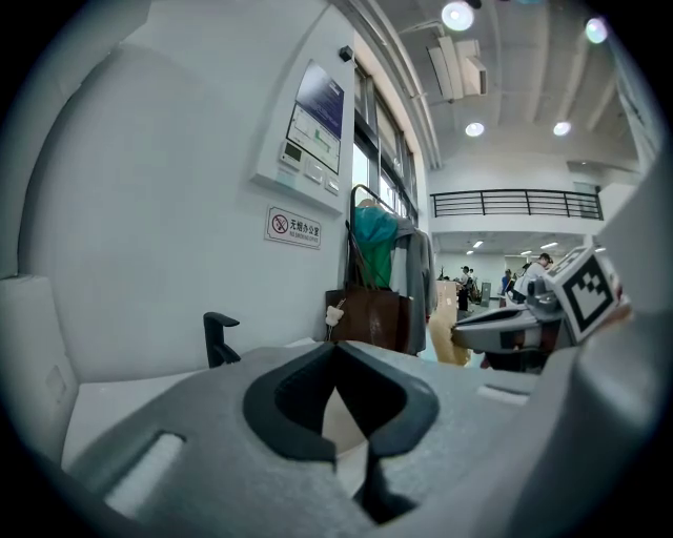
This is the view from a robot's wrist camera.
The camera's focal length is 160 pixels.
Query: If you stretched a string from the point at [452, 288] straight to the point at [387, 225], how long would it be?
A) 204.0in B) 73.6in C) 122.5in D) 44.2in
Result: C) 122.5in
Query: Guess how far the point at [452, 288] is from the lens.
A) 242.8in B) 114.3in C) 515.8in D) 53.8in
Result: B) 114.3in
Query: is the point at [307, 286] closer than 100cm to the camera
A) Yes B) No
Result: A) Yes
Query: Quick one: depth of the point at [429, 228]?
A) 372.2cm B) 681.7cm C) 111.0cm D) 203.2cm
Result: A) 372.2cm
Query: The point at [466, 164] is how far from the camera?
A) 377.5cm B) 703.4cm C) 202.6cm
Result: A) 377.5cm
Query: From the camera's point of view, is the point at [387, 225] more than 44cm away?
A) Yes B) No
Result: A) Yes
